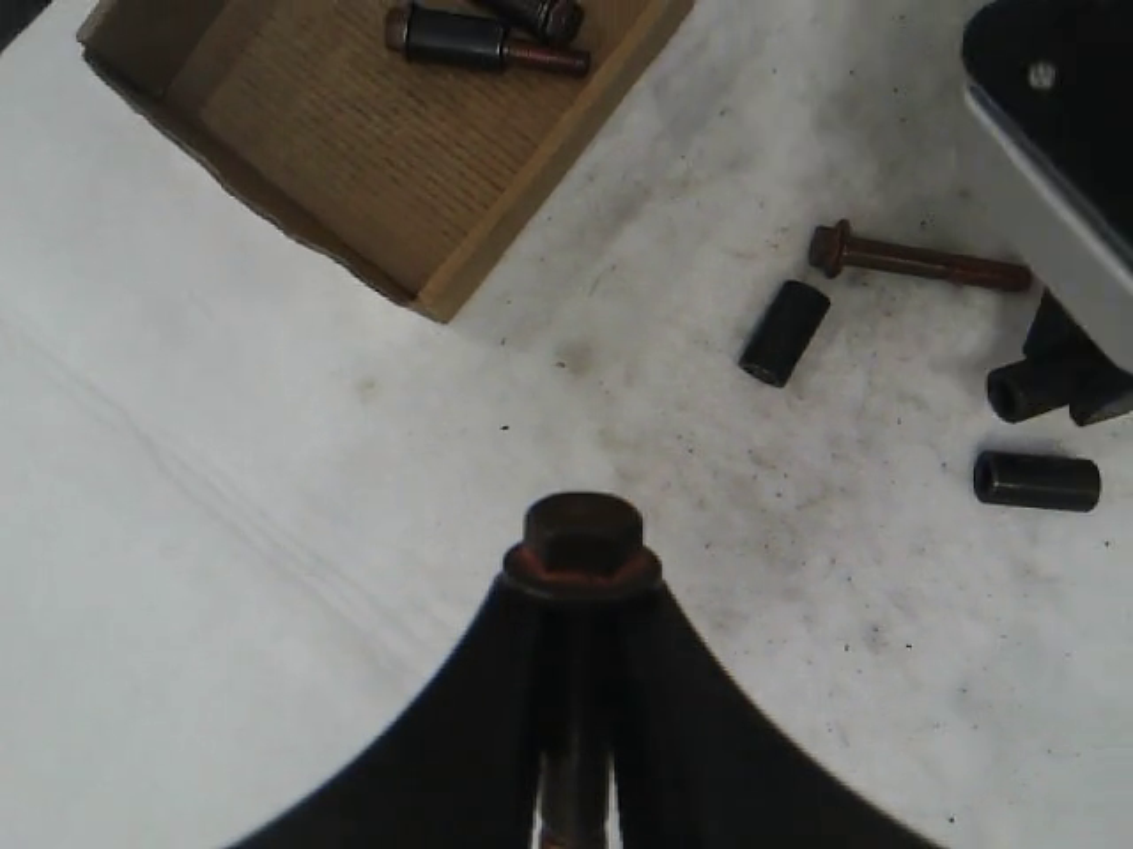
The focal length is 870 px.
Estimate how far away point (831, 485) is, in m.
0.303
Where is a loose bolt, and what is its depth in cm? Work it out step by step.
Pixel: (919, 264)
Edges: (810, 247), (1009, 262)
Apparent size = √((1009 − 810)² + (262 − 247)²) = 200 px
Real size ≈ 6.8 cm
Distance = focal length × real size ÷ apparent size = 870 × 6.8 ÷ 200 = 29.6 cm
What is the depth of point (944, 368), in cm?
30.4
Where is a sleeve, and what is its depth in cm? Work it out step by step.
Pixel: (785, 331)
Edges: (756, 379), (810, 285)
Apparent size = √((810 − 756)² + (379 − 285)²) = 108 px
Real size ≈ 3.6 cm
Distance = focal length × real size ÷ apparent size = 870 × 3.6 ÷ 108 = 29.0 cm
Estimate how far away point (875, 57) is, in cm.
31.6
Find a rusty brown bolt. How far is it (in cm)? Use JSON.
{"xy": [579, 549], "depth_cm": 10.4}
